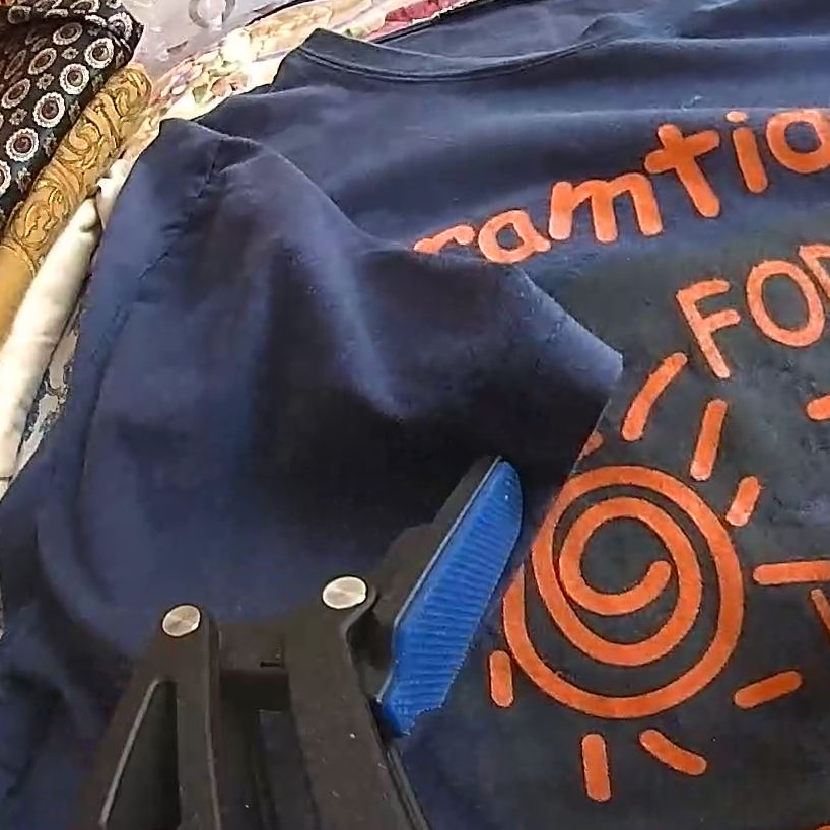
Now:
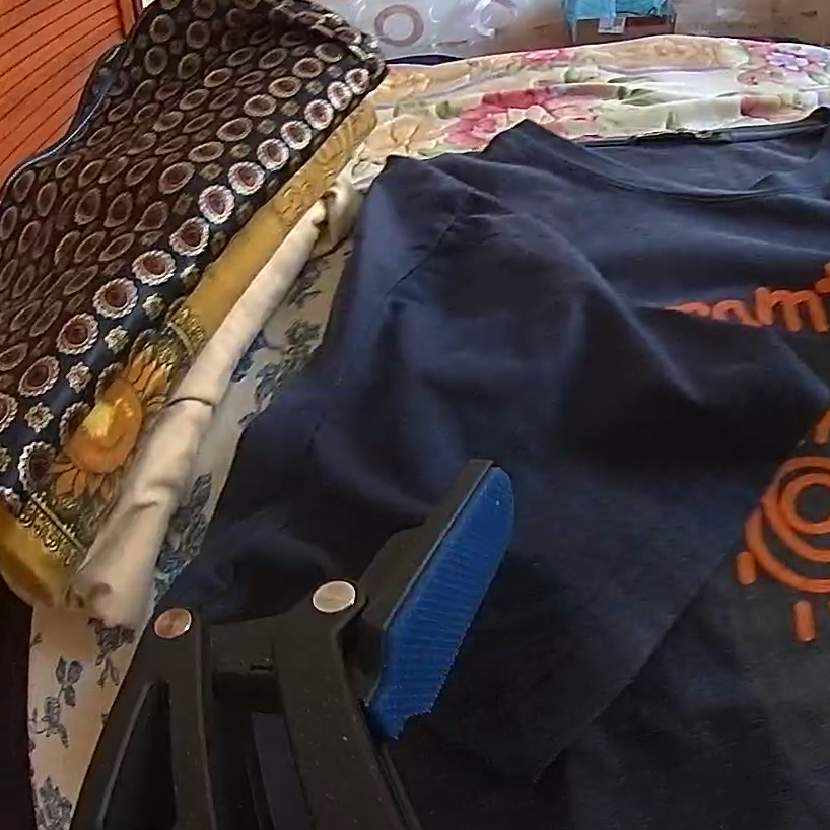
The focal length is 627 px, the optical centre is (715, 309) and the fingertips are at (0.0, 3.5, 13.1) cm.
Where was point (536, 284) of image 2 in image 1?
[239, 253]
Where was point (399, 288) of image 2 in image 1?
[139, 289]
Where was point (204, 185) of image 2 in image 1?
out of view
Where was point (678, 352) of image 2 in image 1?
[387, 326]
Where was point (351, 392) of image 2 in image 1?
[73, 446]
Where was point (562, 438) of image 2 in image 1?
[245, 487]
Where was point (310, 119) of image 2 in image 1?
[40, 119]
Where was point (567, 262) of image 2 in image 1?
[284, 209]
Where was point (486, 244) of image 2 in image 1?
[223, 204]
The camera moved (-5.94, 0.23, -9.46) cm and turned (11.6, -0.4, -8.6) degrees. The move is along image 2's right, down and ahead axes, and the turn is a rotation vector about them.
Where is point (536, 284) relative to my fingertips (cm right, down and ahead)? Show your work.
Same point in image 1: (239, 253)
Lens distortion: too large to triangulate
Estimated depth ~ 23.6 cm
Right of the camera ~ -6.9 cm
Down from the camera ~ -1.0 cm
Offset = (right, down, depth) - fingertips = (-6.9, -1.0, 23.6) - (0.0, 3.5, 13.1) = (-6.9, -4.5, 10.5) cm
Between the fingers? no
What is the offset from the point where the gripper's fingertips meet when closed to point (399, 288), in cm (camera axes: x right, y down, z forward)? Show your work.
Same point in image 1: (139, 289)
Lens distortion: too large to triangulate
Estimated depth ~ 23.9 cm
Right of the camera ~ -13.2 cm
Down from the camera ~ -0.9 cm
Offset = (right, down, depth) - fingertips = (-13.2, -0.9, 23.9) - (0.0, 3.5, 13.1) = (-13.2, -4.4, 10.8) cm
Between the fingers? no
